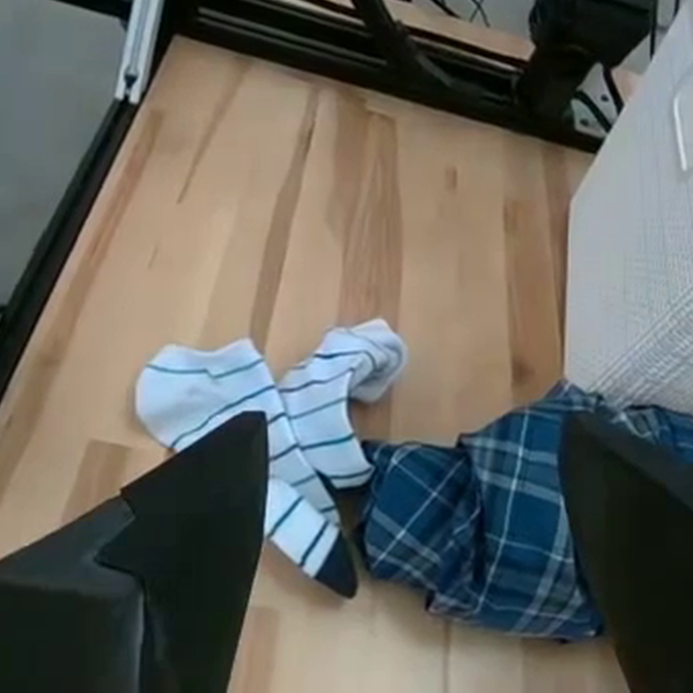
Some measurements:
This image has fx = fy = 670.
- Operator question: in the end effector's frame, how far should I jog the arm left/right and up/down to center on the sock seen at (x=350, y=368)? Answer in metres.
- Move 0.009 m left and 0.098 m down.
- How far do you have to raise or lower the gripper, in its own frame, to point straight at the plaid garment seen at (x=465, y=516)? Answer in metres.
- Shift 0.149 m down.
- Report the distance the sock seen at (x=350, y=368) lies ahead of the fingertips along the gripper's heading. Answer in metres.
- That'd be 0.249 m.
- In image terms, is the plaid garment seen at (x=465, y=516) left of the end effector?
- No.
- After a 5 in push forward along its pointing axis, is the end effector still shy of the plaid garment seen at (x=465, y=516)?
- Yes.
